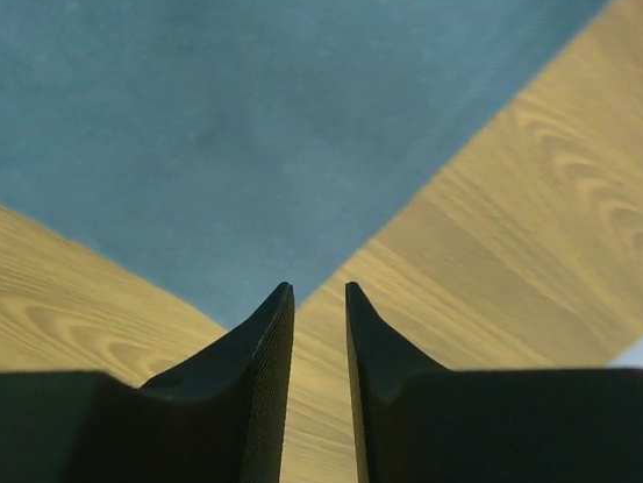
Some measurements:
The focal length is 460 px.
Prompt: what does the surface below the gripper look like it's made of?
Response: It looks like wood, or a wood-grain laminate.

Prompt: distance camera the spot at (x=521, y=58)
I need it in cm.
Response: 19.2

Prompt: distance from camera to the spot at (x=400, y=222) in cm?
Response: 22.4

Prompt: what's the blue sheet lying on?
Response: It's lying on the light brown wood-grain surface.

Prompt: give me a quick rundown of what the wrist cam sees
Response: Two dark gripper fingers point in from the bottom edge, with a gap between them and nothing visibly held. Ahead of them is a plain blue, cloth-like sheet with one corner pointing toward the gripper, on a brown surface with visible grain. A small pale patch shows at the right edge, and the image is a bit blurry.

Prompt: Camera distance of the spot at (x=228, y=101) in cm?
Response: 18.3

